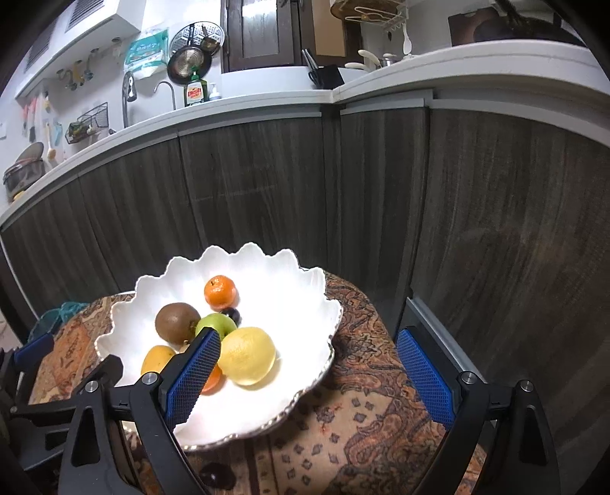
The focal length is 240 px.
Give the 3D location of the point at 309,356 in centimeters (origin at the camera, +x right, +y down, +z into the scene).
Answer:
(0.1, 8.8, 20.8)

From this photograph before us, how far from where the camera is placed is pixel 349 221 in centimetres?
64.4

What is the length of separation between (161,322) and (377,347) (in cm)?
25.3

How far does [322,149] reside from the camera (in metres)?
0.610

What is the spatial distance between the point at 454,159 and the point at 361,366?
273 millimetres

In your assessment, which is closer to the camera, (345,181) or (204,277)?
(204,277)

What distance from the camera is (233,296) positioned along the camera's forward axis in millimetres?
305

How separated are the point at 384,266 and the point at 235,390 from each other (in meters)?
0.385

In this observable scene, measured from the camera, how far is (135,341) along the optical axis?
0.227 m

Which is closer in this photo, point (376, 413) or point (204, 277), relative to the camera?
point (376, 413)

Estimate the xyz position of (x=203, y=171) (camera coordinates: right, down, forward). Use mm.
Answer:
(-290, -249, 568)

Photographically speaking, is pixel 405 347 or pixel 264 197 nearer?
pixel 405 347

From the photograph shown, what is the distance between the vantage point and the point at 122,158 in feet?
1.542

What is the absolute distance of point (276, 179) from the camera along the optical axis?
62.8cm

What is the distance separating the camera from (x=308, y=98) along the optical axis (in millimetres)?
510

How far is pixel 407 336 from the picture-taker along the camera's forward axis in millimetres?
97

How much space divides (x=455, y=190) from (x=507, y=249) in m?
0.104

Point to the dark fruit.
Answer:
(217, 476)
